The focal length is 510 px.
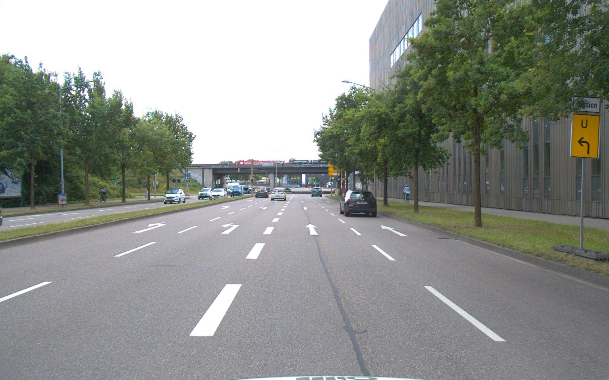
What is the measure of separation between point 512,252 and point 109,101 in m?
44.4

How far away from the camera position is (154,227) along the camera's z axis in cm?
1892

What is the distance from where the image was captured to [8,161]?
117 ft

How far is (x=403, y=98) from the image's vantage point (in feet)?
93.8

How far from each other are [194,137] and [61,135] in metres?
38.8

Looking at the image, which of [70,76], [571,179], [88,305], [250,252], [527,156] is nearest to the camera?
[88,305]

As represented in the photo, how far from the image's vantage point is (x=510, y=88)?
1484 cm

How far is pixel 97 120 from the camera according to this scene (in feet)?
152

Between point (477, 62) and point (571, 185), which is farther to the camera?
point (571, 185)

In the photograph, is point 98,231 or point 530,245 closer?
point 530,245

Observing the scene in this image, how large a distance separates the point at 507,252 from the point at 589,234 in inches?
186

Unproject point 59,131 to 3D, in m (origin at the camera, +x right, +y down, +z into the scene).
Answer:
(-18.96, -3.98, 38.90)

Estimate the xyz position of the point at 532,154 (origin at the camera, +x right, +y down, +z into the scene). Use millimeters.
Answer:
(12650, -1766, 29048)

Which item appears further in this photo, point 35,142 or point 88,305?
point 35,142

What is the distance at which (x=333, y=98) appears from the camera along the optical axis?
5806 cm

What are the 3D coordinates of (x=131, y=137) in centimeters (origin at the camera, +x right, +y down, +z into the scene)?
(-1921, -506, 5519)

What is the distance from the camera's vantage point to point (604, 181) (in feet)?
73.2

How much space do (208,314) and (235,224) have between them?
14.7m

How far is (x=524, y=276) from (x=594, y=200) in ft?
54.2

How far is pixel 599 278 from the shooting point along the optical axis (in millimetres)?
8691

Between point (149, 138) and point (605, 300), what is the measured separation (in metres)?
55.0

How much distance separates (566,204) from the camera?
2538 centimetres

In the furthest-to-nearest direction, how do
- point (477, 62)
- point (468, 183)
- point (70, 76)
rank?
1. point (70, 76)
2. point (468, 183)
3. point (477, 62)
